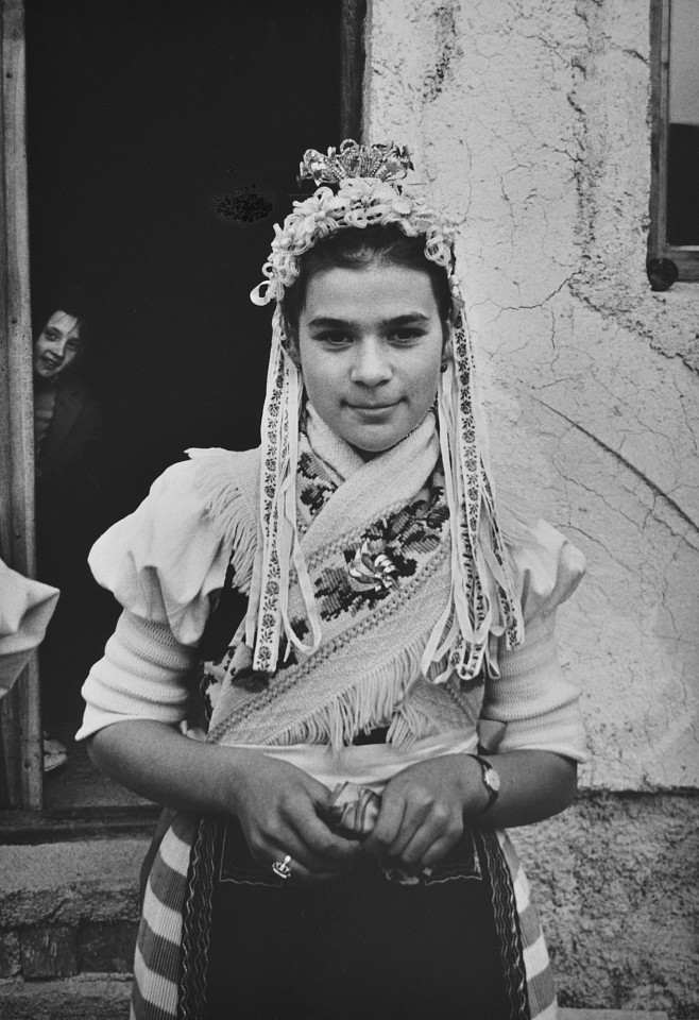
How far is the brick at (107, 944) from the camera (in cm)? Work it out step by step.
Endpoints: (77, 947), (135, 947)
Actual size: about 12.9 cm
Size in the image = 135 - 77 = 58 px
Focal length: about 940 px
Distance = focal length * actual size / size in the image = 940 * 12.9 / 58 = 209.1 cm
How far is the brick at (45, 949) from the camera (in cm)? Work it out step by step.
Endpoints: (20, 952), (77, 952)
Actual size: about 12.7 cm
Size in the image = 77 - 20 = 57 px
Distance = focal length * actual size / size in the image = 940 * 12.7 / 57 = 209.4 cm
